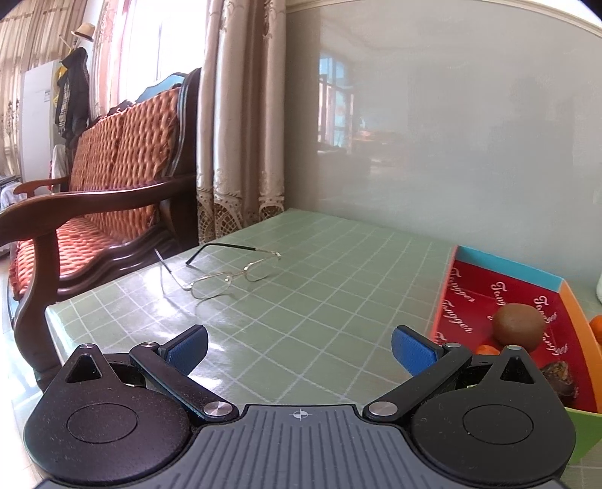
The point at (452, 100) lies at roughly 0.410 m from the camera.
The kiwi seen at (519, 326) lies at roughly 0.199 m from the camera.
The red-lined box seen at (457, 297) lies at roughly 0.304 m from the camera.
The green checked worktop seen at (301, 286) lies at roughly 0.325 m from the camera.
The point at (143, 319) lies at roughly 0.245 m from the camera.
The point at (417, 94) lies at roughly 0.444 m from the camera.
